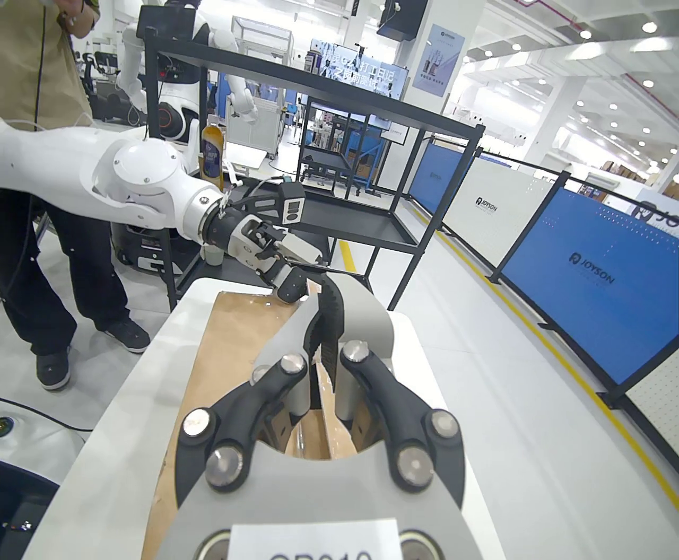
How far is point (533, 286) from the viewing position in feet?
7.27

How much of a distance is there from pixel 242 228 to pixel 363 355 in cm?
26.2

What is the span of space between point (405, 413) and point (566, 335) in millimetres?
2653

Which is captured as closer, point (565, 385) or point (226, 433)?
point (226, 433)

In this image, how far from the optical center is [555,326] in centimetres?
199.6

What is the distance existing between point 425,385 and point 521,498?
954 millimetres

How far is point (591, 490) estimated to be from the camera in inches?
40.17

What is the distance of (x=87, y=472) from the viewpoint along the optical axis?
30.2cm

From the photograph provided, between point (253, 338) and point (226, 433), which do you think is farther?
point (253, 338)

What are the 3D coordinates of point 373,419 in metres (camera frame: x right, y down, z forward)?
(0.012, 0.038, 0.070)

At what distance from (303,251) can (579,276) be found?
254.8 cm

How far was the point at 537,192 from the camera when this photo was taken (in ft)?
7.13

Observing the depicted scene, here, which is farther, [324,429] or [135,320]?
[135,320]

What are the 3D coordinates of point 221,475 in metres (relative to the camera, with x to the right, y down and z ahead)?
(-0.022, 0.040, 0.053)

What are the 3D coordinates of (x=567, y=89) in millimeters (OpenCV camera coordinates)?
(3487, -2792, 3232)

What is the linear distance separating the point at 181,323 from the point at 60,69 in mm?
604

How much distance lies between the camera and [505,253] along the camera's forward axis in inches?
95.62

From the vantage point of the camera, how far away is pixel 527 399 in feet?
4.54

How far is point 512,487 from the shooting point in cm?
97.6

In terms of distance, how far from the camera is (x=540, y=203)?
84.16 inches

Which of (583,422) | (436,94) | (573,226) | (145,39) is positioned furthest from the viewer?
(436,94)

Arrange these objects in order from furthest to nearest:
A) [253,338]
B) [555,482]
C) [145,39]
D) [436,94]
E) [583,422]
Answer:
1. [436,94]
2. [583,422]
3. [555,482]
4. [145,39]
5. [253,338]

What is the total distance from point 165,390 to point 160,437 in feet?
0.24
